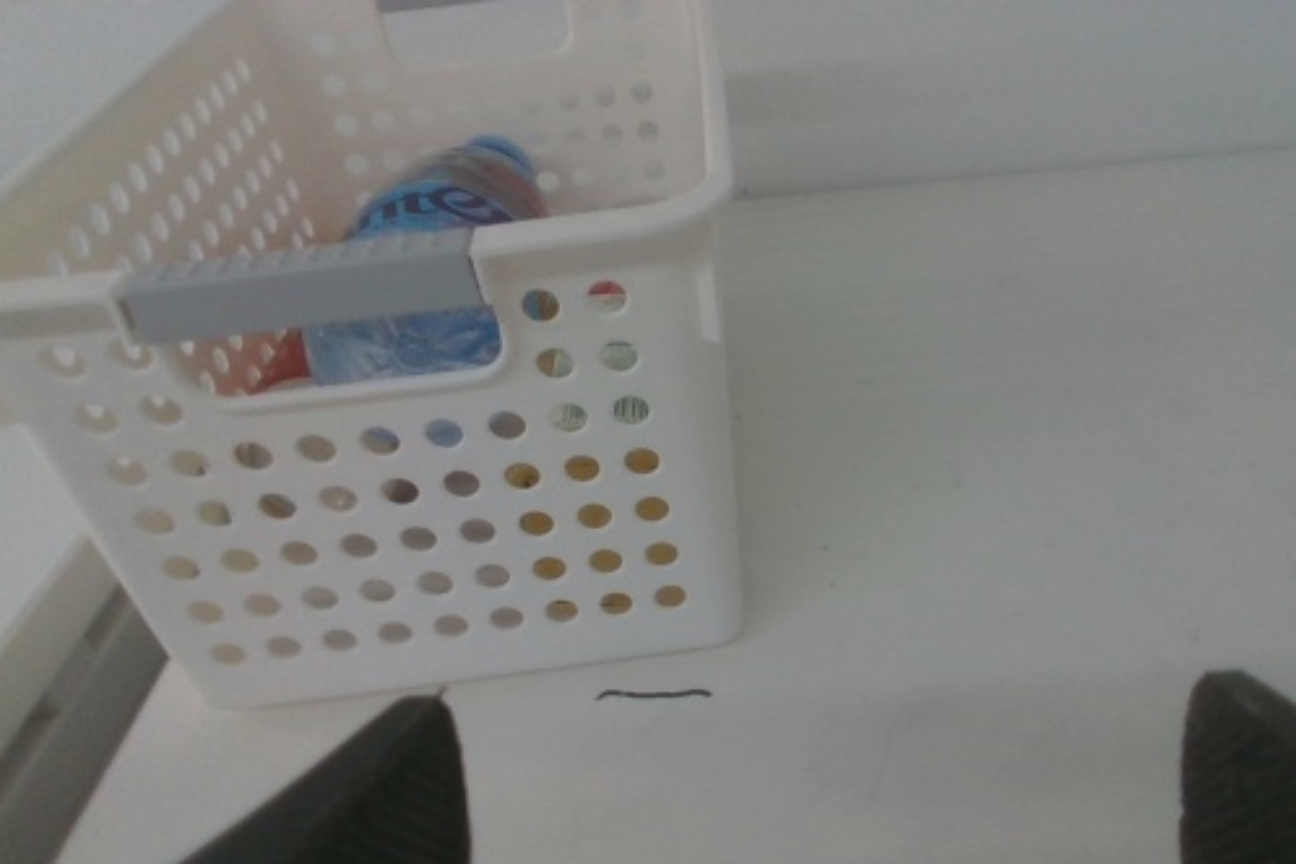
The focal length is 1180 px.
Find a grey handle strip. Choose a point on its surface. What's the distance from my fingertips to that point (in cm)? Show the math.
Where the fingertips would meet: at (825, 775), depth ~ 11.9 cm
Grey handle strip: at (292, 284), depth ~ 24.4 cm
Forward = object depth - fingertip depth = 24.4 - 11.9 = 12.5 cm
Right of the fingertips ~ -10.5 cm
Down from the fingertips ~ -6.9 cm
Distance = sqrt(forward**2 + right**2 + down**2) = sqrt(12.5**2 + (-10.5)**2 + (-6.9)**2) = 17.7 cm
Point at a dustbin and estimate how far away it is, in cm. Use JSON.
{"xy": [396, 521], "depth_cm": 30.1}
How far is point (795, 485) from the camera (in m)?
0.420
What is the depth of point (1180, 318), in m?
0.488
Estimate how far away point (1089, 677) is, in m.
0.330
